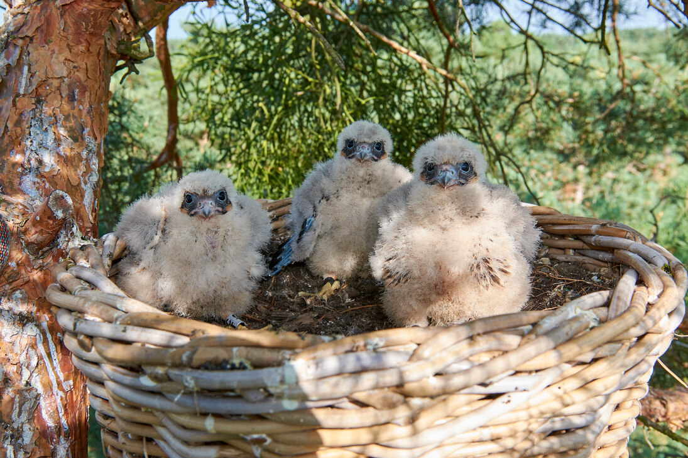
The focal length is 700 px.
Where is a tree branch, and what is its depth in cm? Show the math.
Position in the image: (172, 103)
Edges: (164, 21), (178, 177)
Apparent size = √((178 − 164)² + (177 − 21)²) = 157 px
True size ≈ 27.0 cm
Depth = focal length × true size / apparent size = 700 × 27.0 / 157 = 120.4 cm
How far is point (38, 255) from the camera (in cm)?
75.3
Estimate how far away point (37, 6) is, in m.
0.760
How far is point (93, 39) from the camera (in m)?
0.786
